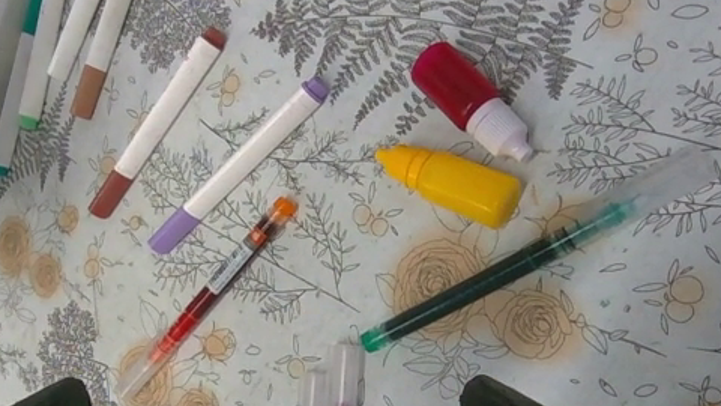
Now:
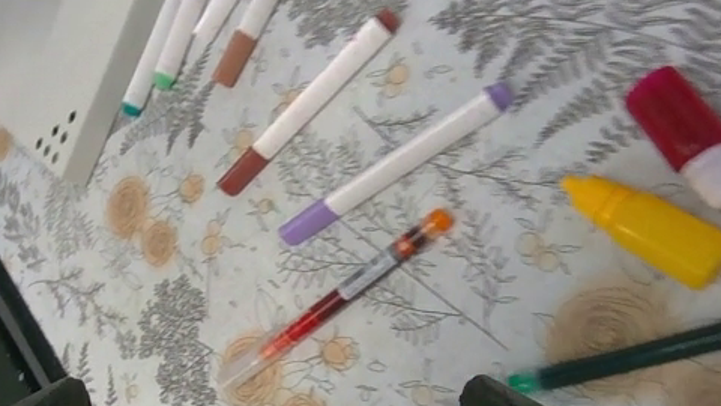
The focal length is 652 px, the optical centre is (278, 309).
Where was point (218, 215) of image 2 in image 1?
[95, 239]
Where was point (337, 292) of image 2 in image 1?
[207, 288]
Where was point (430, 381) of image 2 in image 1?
[300, 353]
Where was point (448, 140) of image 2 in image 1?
[281, 135]
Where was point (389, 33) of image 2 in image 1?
[218, 49]
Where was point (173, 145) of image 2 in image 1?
[45, 180]
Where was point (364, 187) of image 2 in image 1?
[216, 189]
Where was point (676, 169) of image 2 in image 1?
[462, 127]
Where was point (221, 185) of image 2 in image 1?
[93, 210]
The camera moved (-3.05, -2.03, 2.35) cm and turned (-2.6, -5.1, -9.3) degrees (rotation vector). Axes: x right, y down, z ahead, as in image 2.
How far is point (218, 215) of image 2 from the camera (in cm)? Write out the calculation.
In image 1: (95, 239)
Lens distortion: small
Without the rotation = (95, 239) rotated by (2.6, 5.1, 9.3) degrees = (171, 187)
Parallax in x = 171 - 218 = -47 px
Pixels from centre = 171 - 278 = -107 px
Depth = (focal length × move right - pixels from centre × move ahead) / parallax = (652 × (-3.05) - (-107) × 2.35) / (-47) = (-1988.6 - (-251.45)) / (-47) = -1737.15 / (-47) = 37.0 cm
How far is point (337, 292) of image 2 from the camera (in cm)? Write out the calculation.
In image 1: (207, 288)
Lens distortion: small
Without the rotation = (207, 288) rotated by (2.6, 5.1, 9.3) degrees = (272, 252)
Parallax in x = 272 - 337 = -65 px
Pixels from centre = 272 - 278 = -6 px
Depth = (focal length × move right - pixels from centre × move ahead) / parallax = (652 × (-3.05) - (-6) × 2.35) / (-65) = (-1988.6 - (-14.1)) / (-65) = -1974.5 / (-65) = 30.4 cm
